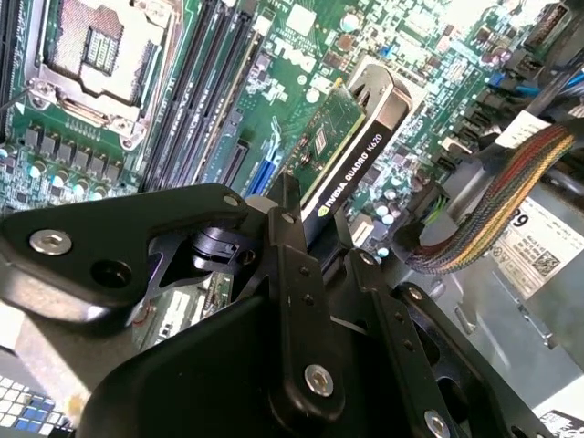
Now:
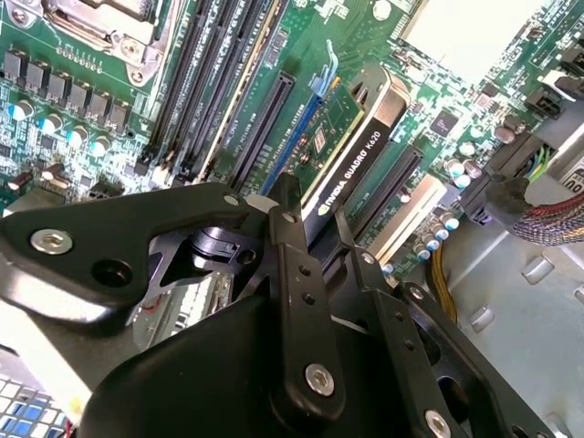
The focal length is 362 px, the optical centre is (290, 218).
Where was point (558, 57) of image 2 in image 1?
[451, 127]
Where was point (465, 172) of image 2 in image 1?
[389, 213]
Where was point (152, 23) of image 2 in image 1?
[139, 107]
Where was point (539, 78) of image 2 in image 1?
[439, 142]
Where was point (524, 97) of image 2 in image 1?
[429, 155]
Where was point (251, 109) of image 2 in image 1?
[217, 165]
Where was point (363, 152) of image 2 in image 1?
moved
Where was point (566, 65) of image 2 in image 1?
[457, 133]
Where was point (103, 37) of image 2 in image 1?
[101, 116]
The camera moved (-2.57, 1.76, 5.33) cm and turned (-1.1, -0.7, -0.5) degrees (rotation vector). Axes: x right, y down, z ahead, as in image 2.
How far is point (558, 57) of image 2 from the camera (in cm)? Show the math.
Match in image 1: (451, 127)
Lens distortion: small
With the camera's turn undone = (451, 127) rotated by (1.1, 0.7, 0.5) degrees = (458, 120)
Shift in x = 458 - 558 = -100 px
Pixels from centre = 458 - 290 = 168 px
Depth = (focal length × move right - pixels from centre × move ahead) / shift = (362 × (-2.57) - 168 × 5.33) / (-100) = (-930.34 - 895.44) / (-100) = -1825.78 / (-100) = 18.3 cm
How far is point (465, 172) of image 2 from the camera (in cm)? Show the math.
Match in image 1: (389, 213)
Lens distortion: small
With the camera's turn undone = (389, 213) rotated by (1.1, 0.7, 0.5) degrees = (394, 207)
Shift in x = 394 - 465 = -71 px
Pixels from centre = 394 - 290 = 104 px
Depth = (focal length × move right - pixels from centre × move ahead) / shift = (362 × (-2.57) - 104 × 5.33) / (-71) = (-930.34 - 554.32) / (-71) = -1484.66 / (-71) = 20.9 cm
